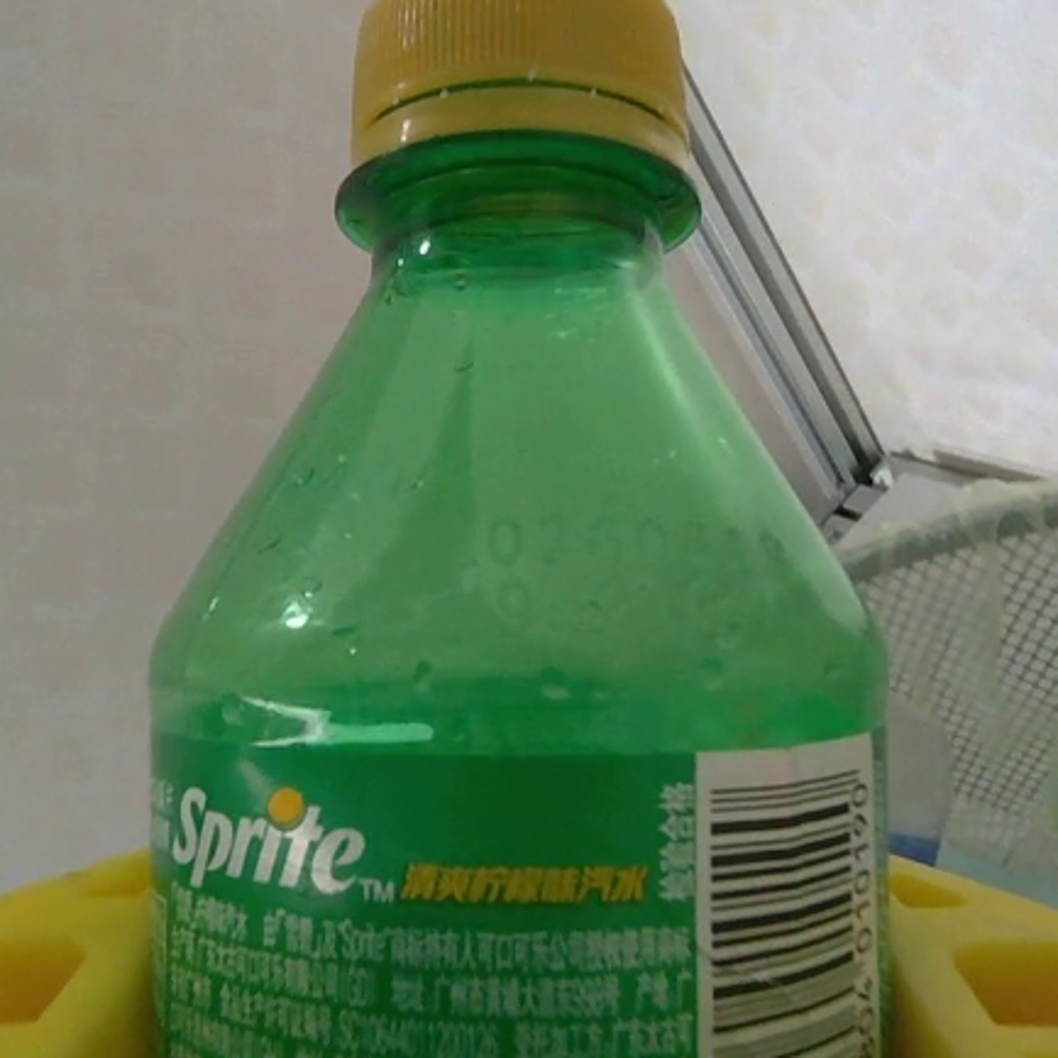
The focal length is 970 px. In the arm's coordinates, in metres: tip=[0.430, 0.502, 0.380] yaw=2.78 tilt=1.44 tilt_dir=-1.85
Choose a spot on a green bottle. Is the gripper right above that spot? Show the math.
Green bottle: at (519, 665)
Where the gripper would land: (523, 897)
Error right in the image ≈ 0.024 m
Error up in the image ≈ -0.015 m (measured parallel to the ground, though from here the point appears above the landing spot)
Image right, in the arm's axes = (cos(yaw), sin(yaw)) = (cos(2.78), sin(2.78)) = (-0.935, 0.354)
Image up, in the arm's axes = (-sin(yaw), cos(yaw)) = (-0.354, -0.935)
Move = error right · image right + error up · image up = 0.024 · (-0.935, 0.354) + (-0.015) · (-0.354, -0.935) = (-0.017, 0.023) m
Goal = tip + move = (0.430, 0.502) + (-0.017, 0.023) = (0.413, 0.525) m
Length of the move = √((-0.017)² + 0.023²) = 0.029 m
Lined up (within 0.02 m)? 0.029 ≥ 0.02, so no
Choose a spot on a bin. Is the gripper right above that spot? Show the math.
Bin: at (1032, 616)
Where the gripper would land: (523, 897)
Error right in the image ≈ 0.066 m
Error up in the image ≈ 0.095 m
Image right, in the arm's axes = (cos(yaw), sin(yaw)) = (cos(2.78), sin(2.78)) = (-0.935, 0.354)
Image up, in the arm's axes = (-sin(yaw), cos(yaw)) = (-0.354, -0.935)
Move = error right · image right + error up · image up = 0.066 · (-0.935, 0.354) + 0.095 · (-0.354, -0.935) = (-0.095, -0.065) m
Goal = tip + move = (0.430, 0.502) + (-0.095, -0.065) = (0.335, 0.437) m
Length of the move = √((-0.095)² + (-0.065)²) = 0.115 m
Lined up (within 0.02 m)? 0.115 ≥ 0.02, so no
